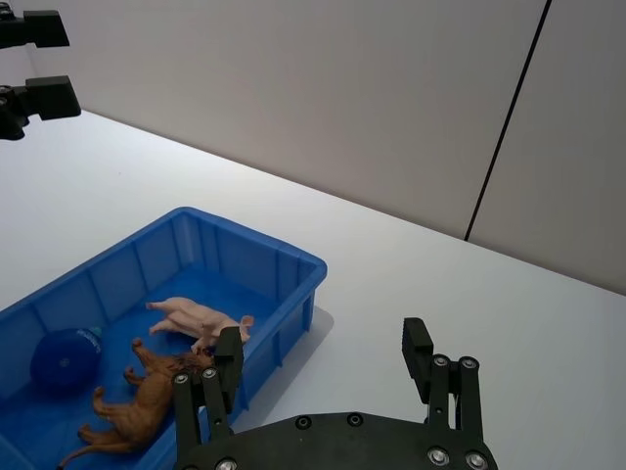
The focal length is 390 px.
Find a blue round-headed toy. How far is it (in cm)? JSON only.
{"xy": [66, 357], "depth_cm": 29.1}
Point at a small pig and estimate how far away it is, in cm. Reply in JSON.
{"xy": [188, 317], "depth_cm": 33.6}
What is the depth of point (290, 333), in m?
0.333
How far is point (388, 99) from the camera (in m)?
0.472
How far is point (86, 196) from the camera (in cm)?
54.3
